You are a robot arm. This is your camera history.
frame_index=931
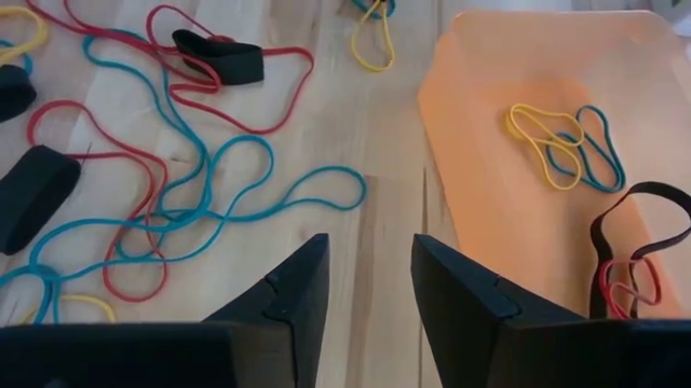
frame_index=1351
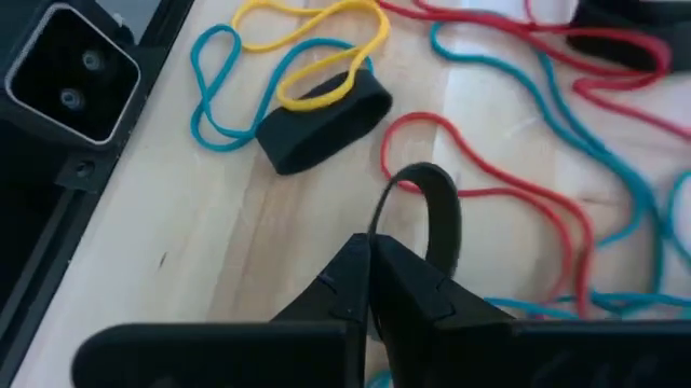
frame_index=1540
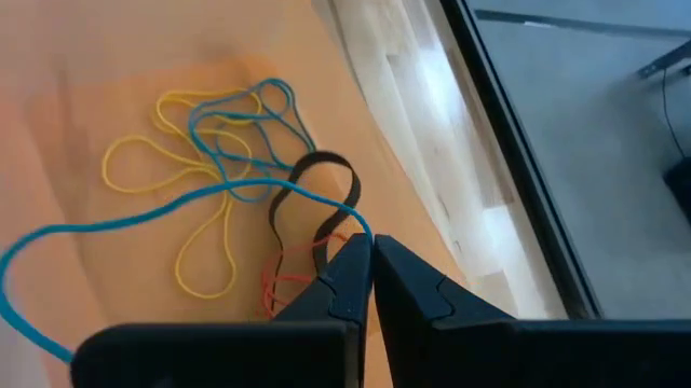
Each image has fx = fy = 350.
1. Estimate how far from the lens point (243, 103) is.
26.0 centimeters
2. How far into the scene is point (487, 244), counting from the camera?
30.3 centimeters
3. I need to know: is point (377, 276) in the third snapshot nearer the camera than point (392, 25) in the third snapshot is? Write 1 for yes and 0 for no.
1
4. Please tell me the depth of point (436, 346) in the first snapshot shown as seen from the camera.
8.7 centimeters
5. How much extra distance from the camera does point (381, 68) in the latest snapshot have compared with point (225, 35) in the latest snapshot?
5.0 centimeters
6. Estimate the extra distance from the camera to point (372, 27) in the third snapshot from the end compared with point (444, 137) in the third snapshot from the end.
4.0 centimeters
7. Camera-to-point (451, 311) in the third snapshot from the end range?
7.9 centimeters
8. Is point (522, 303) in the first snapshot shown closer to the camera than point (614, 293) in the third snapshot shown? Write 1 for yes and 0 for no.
1
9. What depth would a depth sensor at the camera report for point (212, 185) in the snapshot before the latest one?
15.3 centimeters
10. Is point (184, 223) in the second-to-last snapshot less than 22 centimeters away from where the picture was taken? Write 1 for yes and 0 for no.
1
